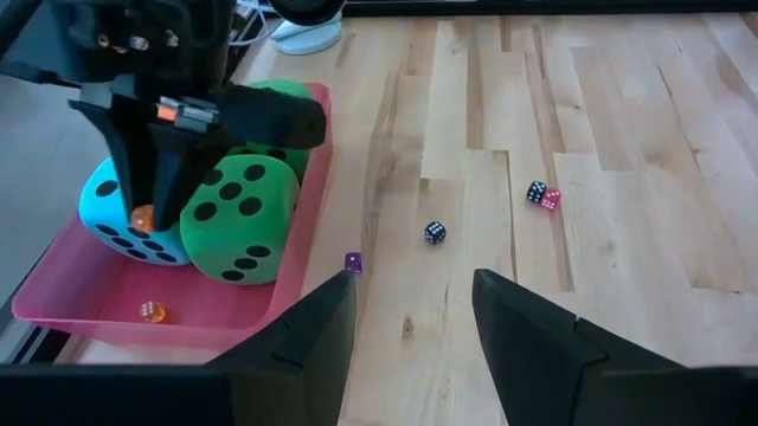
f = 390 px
With x set to the small purple die at (353, 256)'s center column, would img[:, :x] contain the black die at (538, 187)'s center?
no
Is the statement 'the black die at (538, 187) is to the left of the gripper, as the camera sees it' true or false?
false
Which vertical edge of the frame is the closest one to the pink tray at (83, 294), left or right?
left
